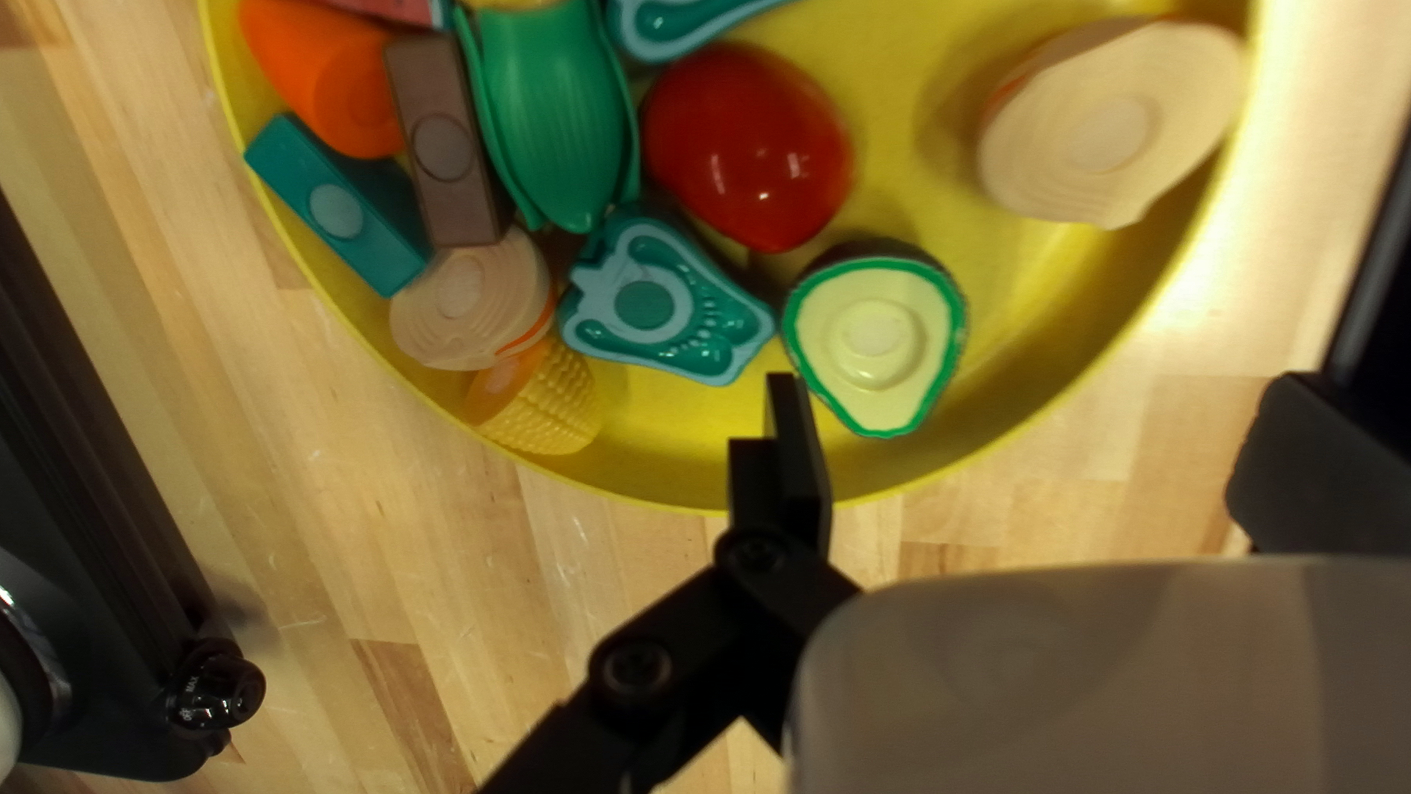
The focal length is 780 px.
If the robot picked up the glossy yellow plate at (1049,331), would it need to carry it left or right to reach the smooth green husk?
left

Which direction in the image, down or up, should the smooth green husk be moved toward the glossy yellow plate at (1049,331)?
down

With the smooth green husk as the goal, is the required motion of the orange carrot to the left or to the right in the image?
right

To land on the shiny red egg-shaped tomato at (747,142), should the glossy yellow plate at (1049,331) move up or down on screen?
up

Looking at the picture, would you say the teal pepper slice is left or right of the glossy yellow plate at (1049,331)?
left

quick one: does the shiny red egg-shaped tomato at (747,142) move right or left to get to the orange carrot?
left

